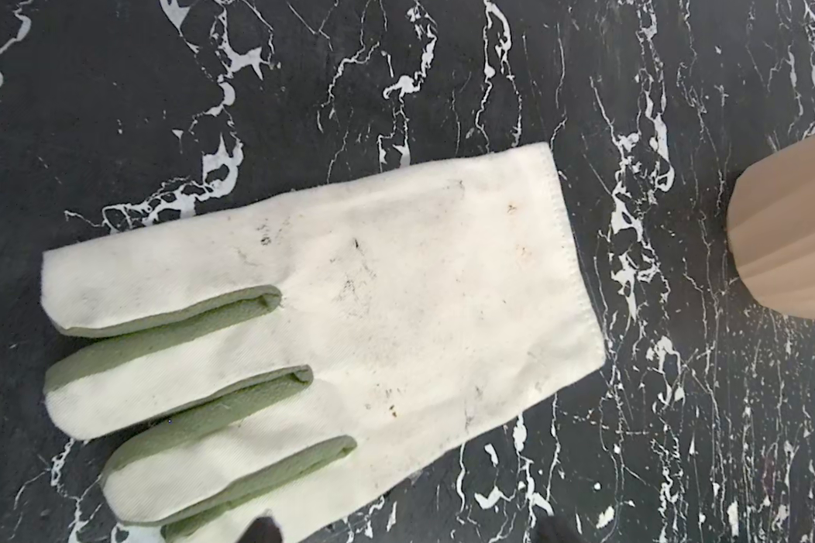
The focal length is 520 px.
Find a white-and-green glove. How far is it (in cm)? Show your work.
Pixel: (369, 313)
Opposite edges: (62, 431), (588, 296)
Apparent size = sqrt((588 - 62)^2 + (431 - 296)^2) = 543 px
True size: about 25.7 cm
Depth = focal length * true size / apparent size = 520 * 25.7 / 543 = 24.6 cm
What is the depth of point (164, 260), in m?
0.210
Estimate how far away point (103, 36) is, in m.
0.219
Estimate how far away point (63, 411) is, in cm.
18.8
